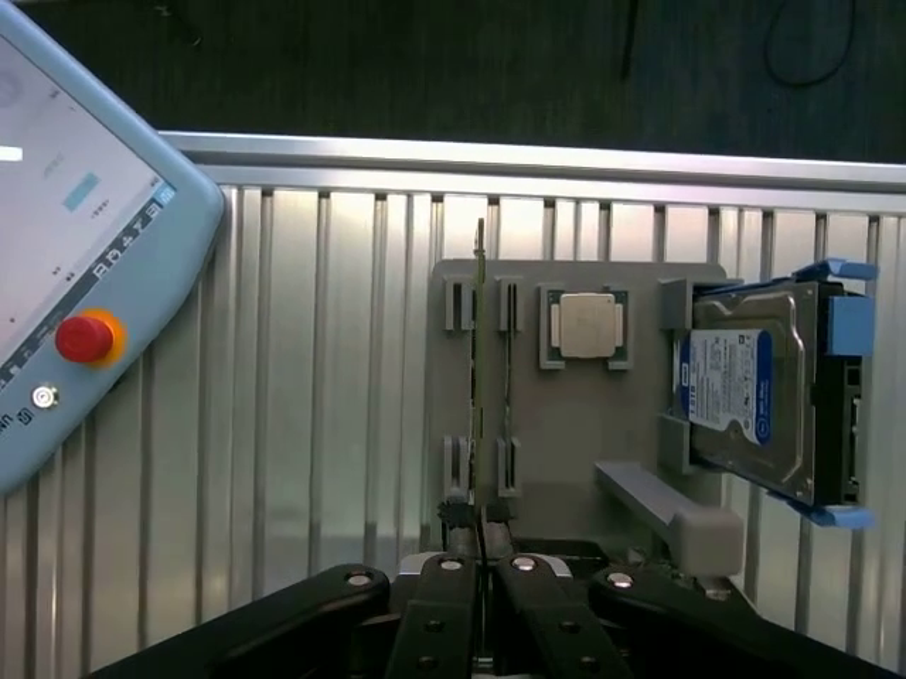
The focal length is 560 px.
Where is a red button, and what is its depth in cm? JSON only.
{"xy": [82, 338], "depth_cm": 33.4}
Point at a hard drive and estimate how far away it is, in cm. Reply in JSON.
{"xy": [769, 392], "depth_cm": 27.5}
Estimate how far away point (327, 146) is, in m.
0.390
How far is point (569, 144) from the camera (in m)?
1.256
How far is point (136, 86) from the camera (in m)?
1.208
